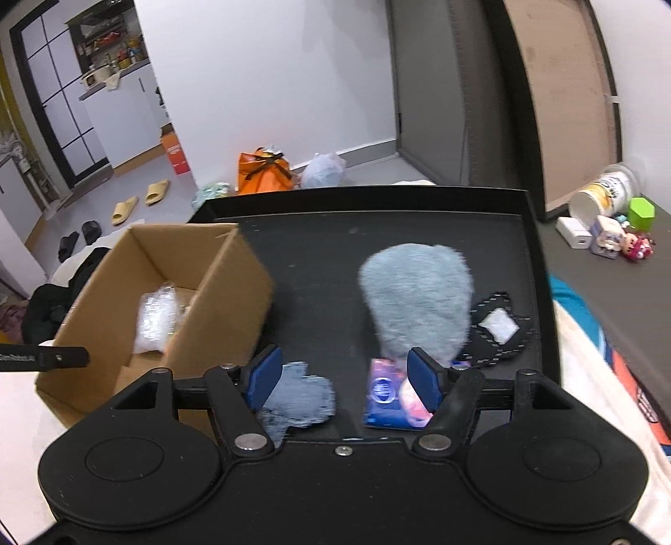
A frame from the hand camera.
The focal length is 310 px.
far object the point at (227, 485) vs the point at (199, 335)	the point at (199, 335)
proximity winner the point at (463, 277) vs the point at (271, 15)	the point at (463, 277)
depth at the point at (143, 126)	70 in
the point at (566, 276) to the point at (271, 15) straight line	47 in
the point at (566, 276) z-depth	12 in
measured depth of the point at (210, 154)	43 in
the point at (210, 154) distance from the point at (143, 126)	52 in
